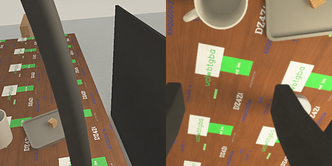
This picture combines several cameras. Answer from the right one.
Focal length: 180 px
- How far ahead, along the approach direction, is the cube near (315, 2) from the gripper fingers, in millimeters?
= 279
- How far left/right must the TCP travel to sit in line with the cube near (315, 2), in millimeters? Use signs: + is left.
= -160
